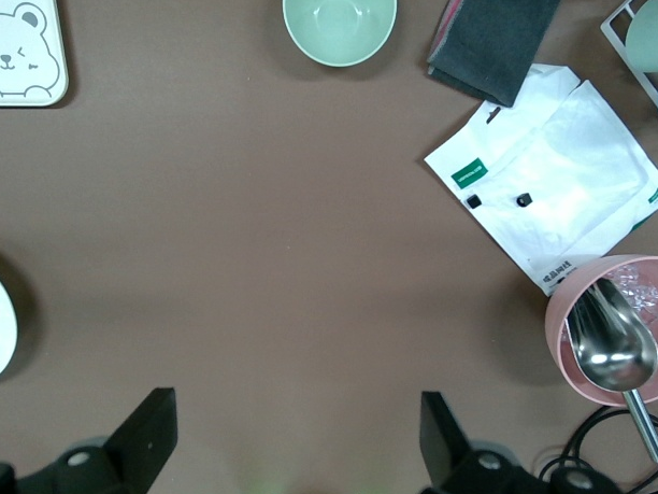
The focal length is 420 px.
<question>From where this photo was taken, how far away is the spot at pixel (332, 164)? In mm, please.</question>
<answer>Looks like 523 millimeters.</answer>
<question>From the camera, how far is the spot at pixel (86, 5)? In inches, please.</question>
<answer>It's 18.6 inches away.</answer>
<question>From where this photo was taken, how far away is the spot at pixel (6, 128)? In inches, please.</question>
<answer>Looks like 19.8 inches.</answer>
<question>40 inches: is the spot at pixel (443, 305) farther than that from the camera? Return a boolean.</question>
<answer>False</answer>
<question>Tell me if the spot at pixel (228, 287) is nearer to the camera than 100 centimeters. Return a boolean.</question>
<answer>True</answer>
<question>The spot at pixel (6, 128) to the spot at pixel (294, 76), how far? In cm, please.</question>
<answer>approx 35.6 centimeters</answer>
